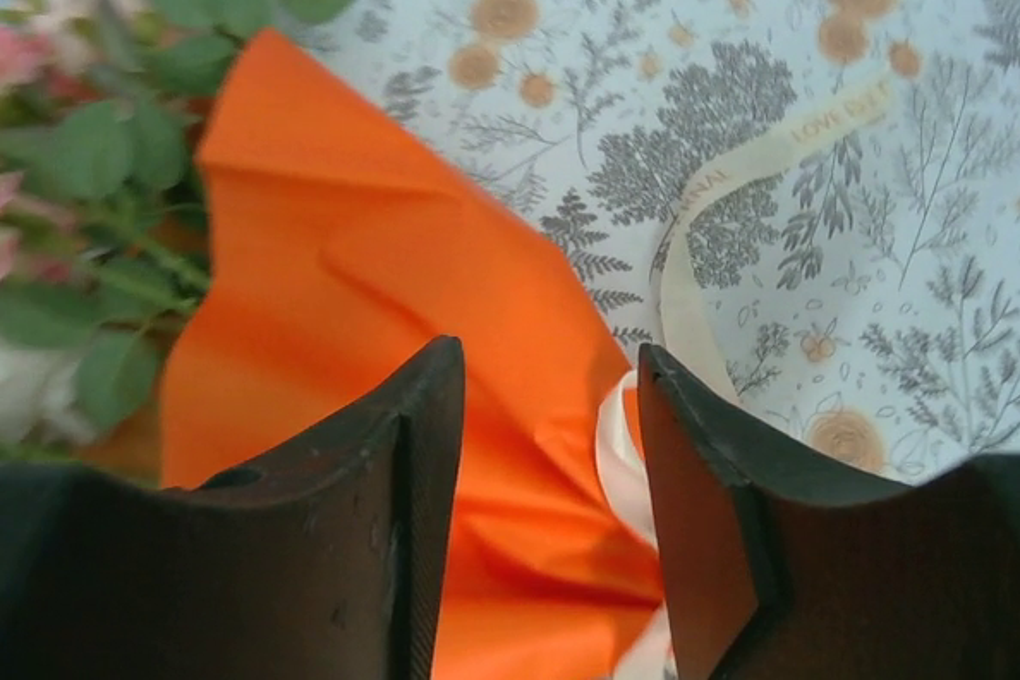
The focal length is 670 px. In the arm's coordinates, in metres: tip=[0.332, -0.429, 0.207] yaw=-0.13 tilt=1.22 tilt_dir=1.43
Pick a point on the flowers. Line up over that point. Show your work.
Flowers: at (103, 165)
Spot straight below the gripper: (541, 422)
Offset right in the image ≈ -0.179 m
Offset up in the image ≈ 0.099 m
Image right, in the arm's axes = (cos(yaw), sin(yaw)) = (cos(-0.13), sin(-0.13)) = (0.992, -0.130)
Image up, in the arm's axes = (-sin(yaw), cos(yaw)) = (0.130, 0.992)
Move = offset right × image right + offset up × image up = -0.179 × (0.992, -0.130) + 0.099 × (0.130, 0.992) = (-0.165, 0.121) m
Goal = tip + move = (0.332, -0.429) + (-0.165, 0.121) = (0.167, -0.308) m
Length of the move = √((-0.165)² + 0.121²) = 0.205 m
Lined up already (within 0.02 m)? 0.205 ≥ 0.02, so no
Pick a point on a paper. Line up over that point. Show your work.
Paper: at (344, 285)
Spot straight below the gripper: (541, 422)
Offset right in the image ≈ -0.085 m
Offset up in the image ≈ 0.058 m
Image right, in the arm's axes = (cos(yaw), sin(yaw)) = (cos(-0.13), sin(-0.13)) = (0.992, -0.130)
Image up, in the arm's axes = (-sin(yaw), cos(yaw)) = (0.130, 0.992)
Move = offset right × image right + offset up × image up = -0.085 × (0.992, -0.130) + 0.058 × (0.130, 0.992) = (-0.077, 0.069) m
Goal = tip + move = (0.332, -0.429) + (-0.077, 0.069) = (0.255, -0.360) m
Length of the move = √((-0.077)² + 0.069²) = 0.103 m
Lined up already (within 0.02 m)? 0.103 ≥ 0.02, so no
